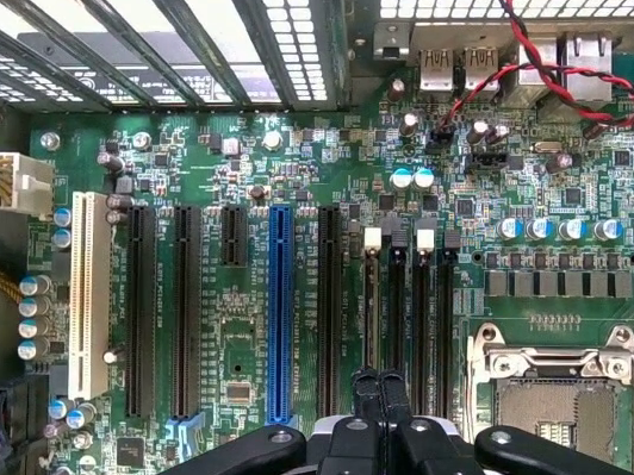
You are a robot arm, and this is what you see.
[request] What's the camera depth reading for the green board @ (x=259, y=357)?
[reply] 202 mm
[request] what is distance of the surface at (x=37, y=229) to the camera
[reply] 214 mm
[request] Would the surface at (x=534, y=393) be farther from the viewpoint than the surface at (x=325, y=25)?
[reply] Yes
